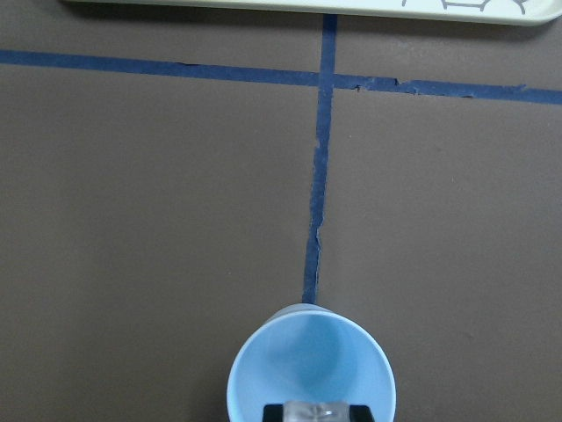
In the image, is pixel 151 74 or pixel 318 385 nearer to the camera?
pixel 318 385

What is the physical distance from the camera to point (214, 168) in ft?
0.904

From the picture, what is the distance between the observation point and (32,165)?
0.907 ft

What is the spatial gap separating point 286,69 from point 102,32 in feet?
0.430

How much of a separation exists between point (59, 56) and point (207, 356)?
0.229m

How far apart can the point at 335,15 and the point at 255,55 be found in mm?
62

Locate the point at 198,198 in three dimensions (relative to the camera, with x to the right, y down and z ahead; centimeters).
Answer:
(-5.6, -0.8, 27.4)

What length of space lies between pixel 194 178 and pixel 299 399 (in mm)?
159

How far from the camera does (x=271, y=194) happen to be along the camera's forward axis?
274mm

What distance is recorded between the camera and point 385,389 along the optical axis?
19.3 centimetres

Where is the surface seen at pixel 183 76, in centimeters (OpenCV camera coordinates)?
(-6.8, -9.2, 28.0)

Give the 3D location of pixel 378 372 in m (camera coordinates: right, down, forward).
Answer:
(0.048, 0.081, 0.202)

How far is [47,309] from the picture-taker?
0.270 m

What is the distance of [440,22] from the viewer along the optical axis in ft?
0.919

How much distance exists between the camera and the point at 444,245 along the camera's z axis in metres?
0.271

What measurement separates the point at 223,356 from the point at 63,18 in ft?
0.844

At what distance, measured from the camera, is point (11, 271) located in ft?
0.893

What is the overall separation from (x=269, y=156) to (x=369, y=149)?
6.8cm

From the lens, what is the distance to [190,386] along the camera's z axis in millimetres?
266
